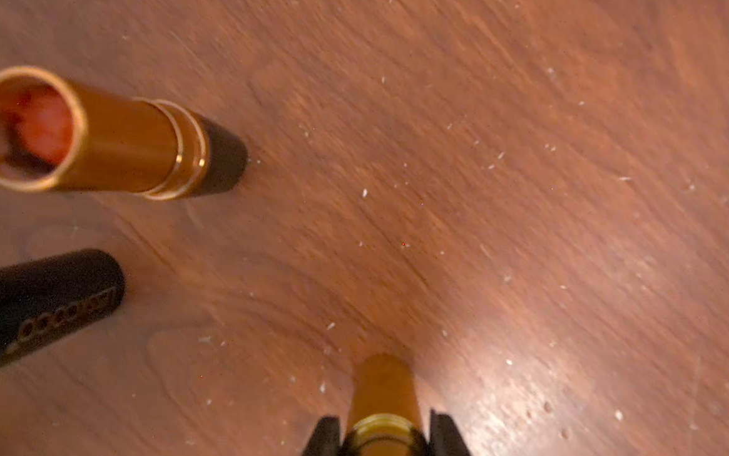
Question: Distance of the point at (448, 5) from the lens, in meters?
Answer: About 0.119 m

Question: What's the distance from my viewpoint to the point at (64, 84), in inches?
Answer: About 2.6 in

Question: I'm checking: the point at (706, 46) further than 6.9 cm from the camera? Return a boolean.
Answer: True

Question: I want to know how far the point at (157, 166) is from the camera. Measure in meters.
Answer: About 0.084 m

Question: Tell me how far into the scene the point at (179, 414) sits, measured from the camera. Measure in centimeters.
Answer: About 13.6 cm

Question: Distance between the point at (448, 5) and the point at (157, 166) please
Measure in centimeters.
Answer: About 9.0 cm

